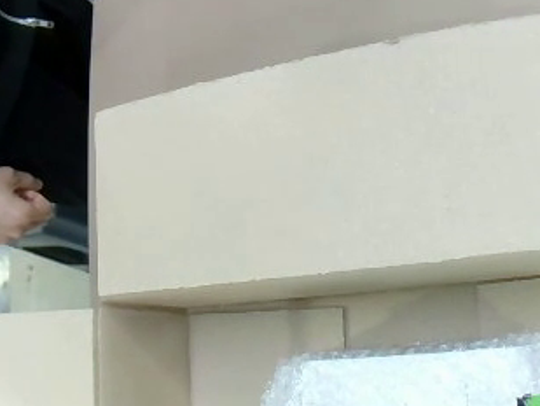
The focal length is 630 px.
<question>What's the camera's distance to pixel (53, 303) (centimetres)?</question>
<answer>169.9 centimetres</answer>
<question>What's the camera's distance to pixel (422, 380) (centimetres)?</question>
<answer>32.0 centimetres</answer>
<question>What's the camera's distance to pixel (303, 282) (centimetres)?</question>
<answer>35.1 centimetres</answer>
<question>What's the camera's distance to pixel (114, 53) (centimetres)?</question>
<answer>56.1 centimetres</answer>
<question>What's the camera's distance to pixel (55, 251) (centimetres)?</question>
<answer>140.0 centimetres</answer>
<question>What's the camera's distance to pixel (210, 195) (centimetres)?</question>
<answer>36.1 centimetres</answer>
